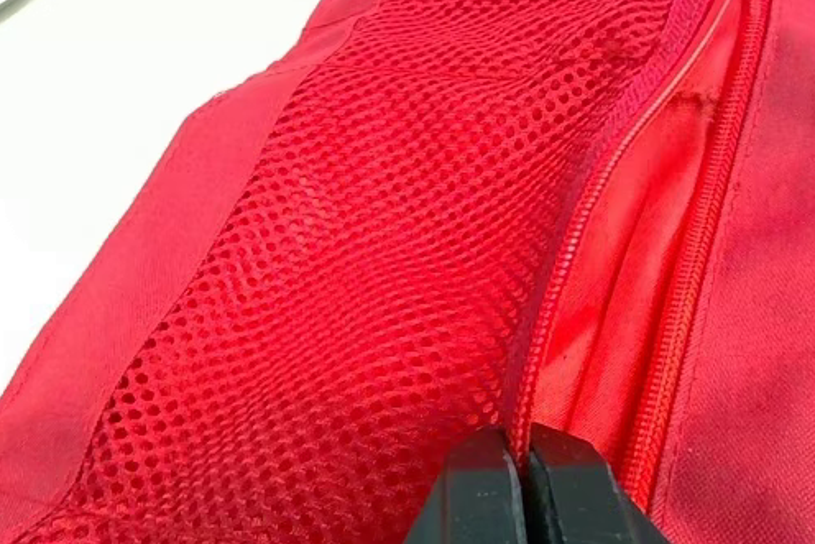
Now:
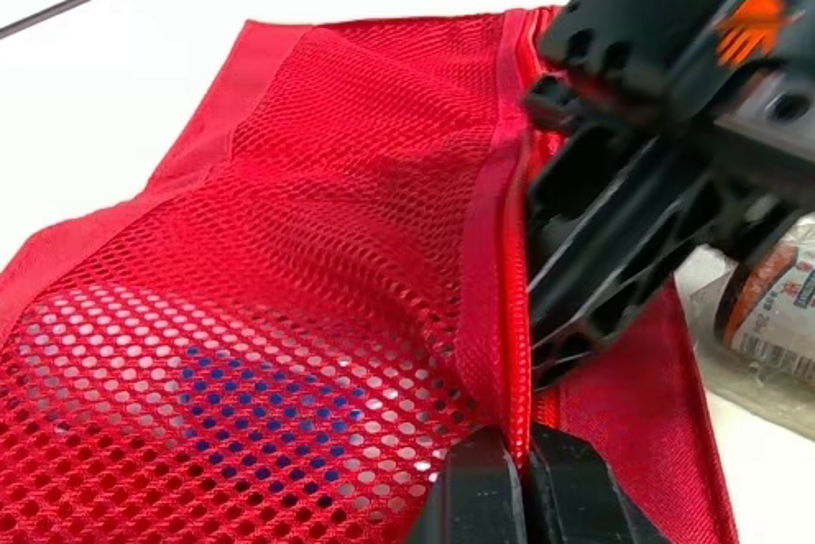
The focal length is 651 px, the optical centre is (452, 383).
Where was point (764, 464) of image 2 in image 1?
out of view
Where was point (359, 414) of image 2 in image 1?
moved
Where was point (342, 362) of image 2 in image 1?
moved
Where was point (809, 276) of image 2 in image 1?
out of view
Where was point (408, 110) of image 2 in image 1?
out of view
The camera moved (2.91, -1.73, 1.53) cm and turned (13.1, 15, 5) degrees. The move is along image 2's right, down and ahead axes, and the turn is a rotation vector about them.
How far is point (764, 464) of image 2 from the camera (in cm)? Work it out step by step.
Same point in image 1: out of view, so can't triangulate
Depth ≈ 16.5 cm
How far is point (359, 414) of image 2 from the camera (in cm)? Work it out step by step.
Same point in image 1: it moved, so can't triangulate
Depth ≈ 12.2 cm
